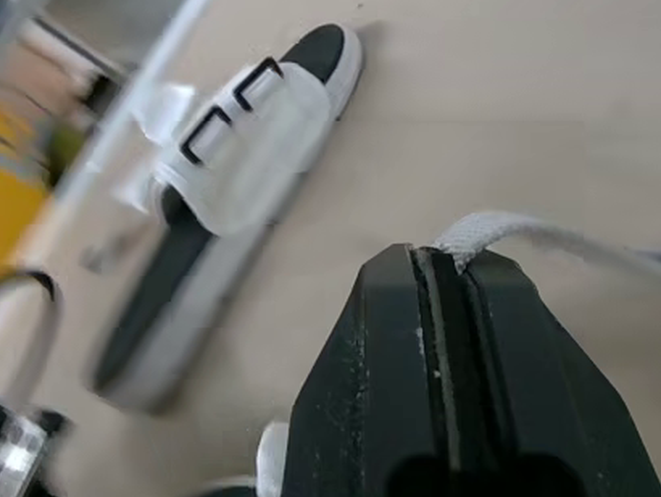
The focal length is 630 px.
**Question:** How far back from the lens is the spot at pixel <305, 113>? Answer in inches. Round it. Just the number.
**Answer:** 14

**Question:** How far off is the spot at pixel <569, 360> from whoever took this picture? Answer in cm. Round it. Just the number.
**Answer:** 7

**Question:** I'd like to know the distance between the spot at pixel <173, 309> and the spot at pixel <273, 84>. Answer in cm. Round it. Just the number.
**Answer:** 13

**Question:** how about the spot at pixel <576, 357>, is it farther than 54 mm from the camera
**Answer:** yes

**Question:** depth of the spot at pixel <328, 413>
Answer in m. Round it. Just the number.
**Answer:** 0.07

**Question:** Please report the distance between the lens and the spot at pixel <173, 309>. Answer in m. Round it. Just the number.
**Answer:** 0.35

